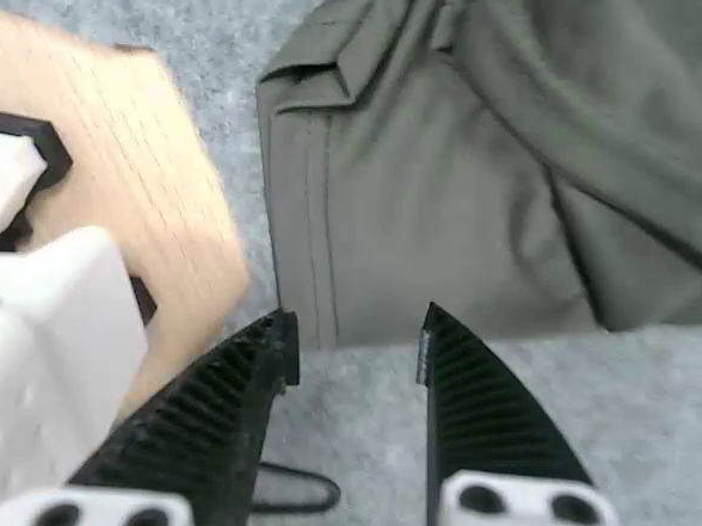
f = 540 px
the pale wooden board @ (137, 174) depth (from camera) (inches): 6.1
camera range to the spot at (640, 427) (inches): 8.4
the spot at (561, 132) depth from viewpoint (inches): 6.1
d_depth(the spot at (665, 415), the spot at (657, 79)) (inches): 2.5
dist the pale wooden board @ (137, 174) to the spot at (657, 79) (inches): 5.7
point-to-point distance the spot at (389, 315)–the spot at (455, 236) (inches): 1.4
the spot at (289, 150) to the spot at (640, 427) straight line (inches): 6.7
